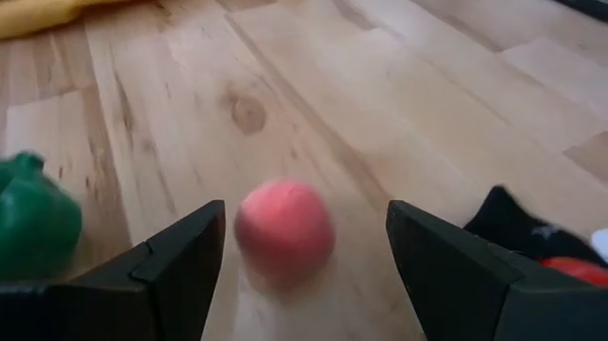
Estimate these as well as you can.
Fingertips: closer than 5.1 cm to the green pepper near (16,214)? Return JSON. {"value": false}
